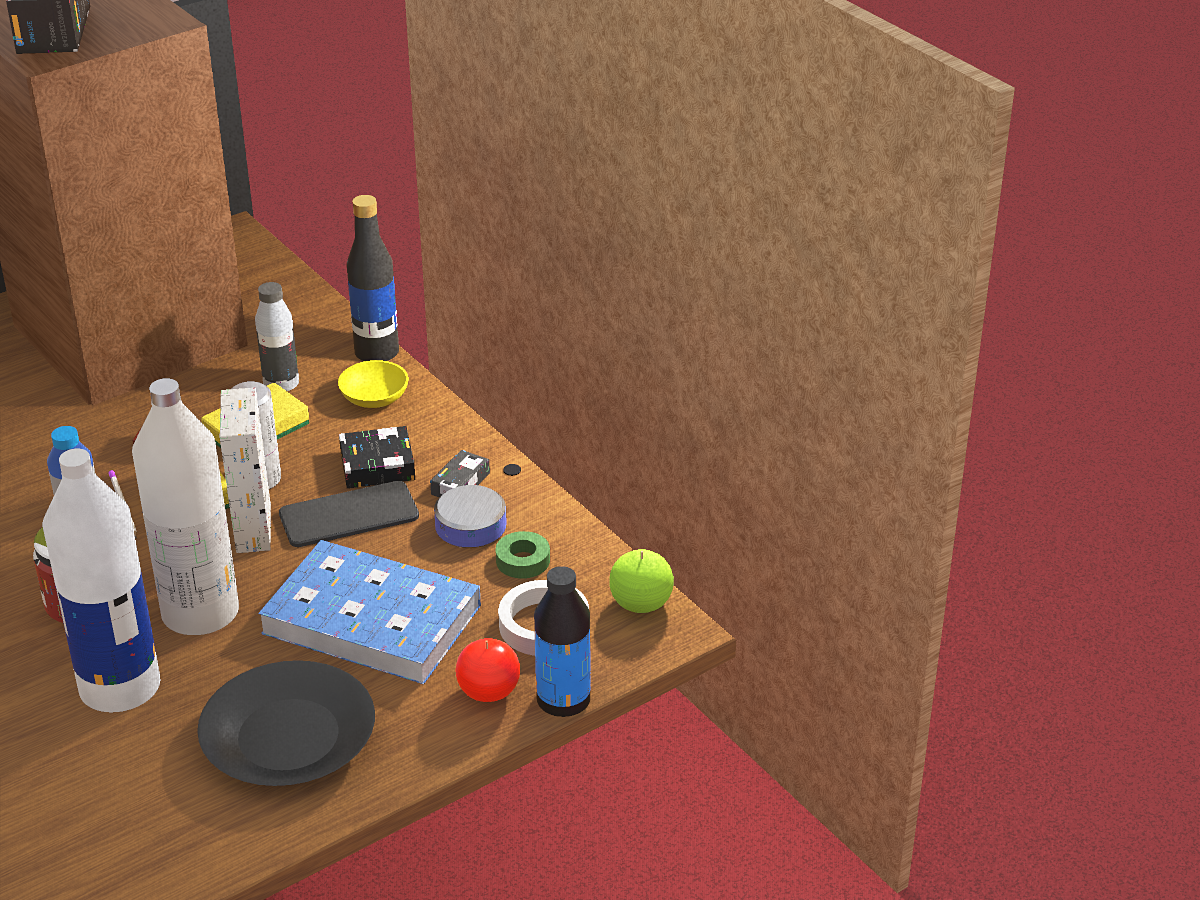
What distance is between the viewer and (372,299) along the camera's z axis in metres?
2.646

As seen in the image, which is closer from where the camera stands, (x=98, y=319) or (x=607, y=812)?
(x=98, y=319)

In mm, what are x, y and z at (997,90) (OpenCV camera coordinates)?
(403, -365, 2056)

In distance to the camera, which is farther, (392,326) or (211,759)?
(392,326)

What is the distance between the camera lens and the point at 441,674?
222.6cm

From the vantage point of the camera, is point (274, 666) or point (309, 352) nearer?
point (274, 666)

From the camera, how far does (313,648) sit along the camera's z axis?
2.258 meters

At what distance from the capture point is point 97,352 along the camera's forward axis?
2.594 metres

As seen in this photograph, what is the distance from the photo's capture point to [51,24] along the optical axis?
2378mm

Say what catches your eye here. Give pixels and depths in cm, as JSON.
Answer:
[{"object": "can", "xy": [470, 516], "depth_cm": 239.0}, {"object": "box", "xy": [376, 457], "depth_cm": 249.3}]

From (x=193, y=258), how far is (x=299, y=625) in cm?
60.7

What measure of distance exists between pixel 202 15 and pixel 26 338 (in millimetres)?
510

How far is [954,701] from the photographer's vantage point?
308.5 cm

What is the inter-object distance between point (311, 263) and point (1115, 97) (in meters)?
1.907

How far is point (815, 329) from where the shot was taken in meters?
2.466

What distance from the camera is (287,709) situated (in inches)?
85.71

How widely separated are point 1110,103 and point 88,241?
2842 millimetres

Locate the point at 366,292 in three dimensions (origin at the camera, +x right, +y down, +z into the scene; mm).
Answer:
(-304, -205, 2639)
